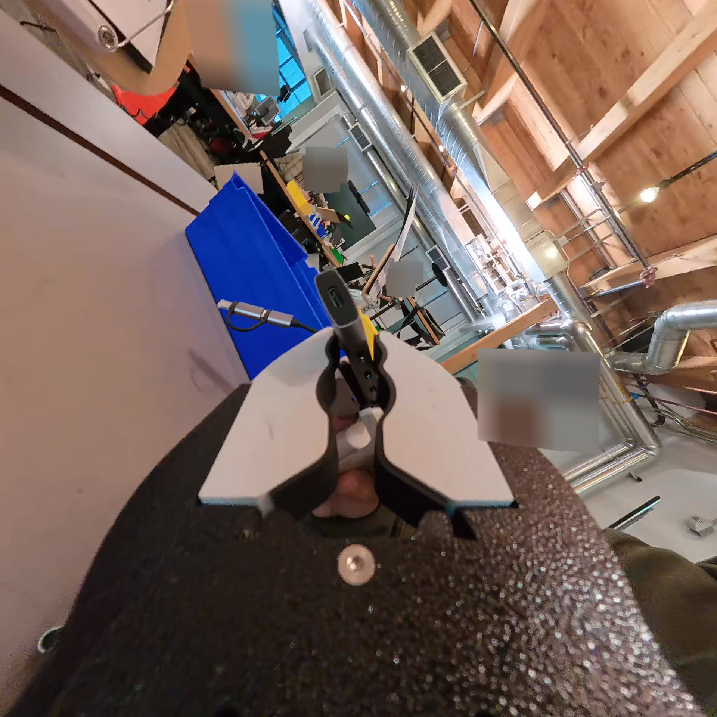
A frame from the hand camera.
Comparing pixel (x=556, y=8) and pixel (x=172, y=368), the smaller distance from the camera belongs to pixel (x=172, y=368).
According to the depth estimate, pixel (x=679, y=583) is 31.3 centimetres from the camera.
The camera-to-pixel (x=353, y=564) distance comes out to 5.2 centimetres.
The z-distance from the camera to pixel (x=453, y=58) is 379.4 centimetres.
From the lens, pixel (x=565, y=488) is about 6.5 centimetres away.
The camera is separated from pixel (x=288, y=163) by 318.2 centimetres.
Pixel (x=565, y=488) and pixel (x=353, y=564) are 4.8 centimetres apart.
